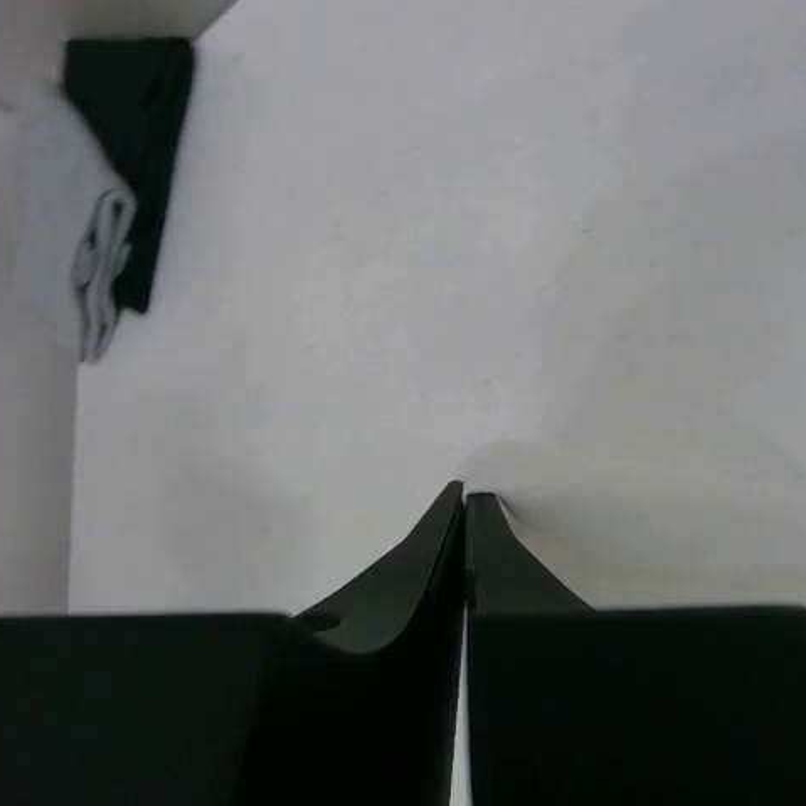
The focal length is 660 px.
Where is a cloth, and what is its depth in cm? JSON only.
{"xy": [74, 204], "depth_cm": 51.2}
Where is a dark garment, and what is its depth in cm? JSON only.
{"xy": [130, 86], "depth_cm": 50.8}
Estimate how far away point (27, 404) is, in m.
0.668
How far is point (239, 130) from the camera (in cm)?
45.7
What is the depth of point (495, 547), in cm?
10.3
